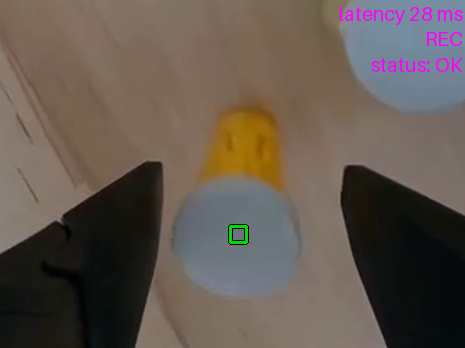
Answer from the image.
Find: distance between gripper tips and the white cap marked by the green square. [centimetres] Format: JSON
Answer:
{"answer_cm": 2.0}
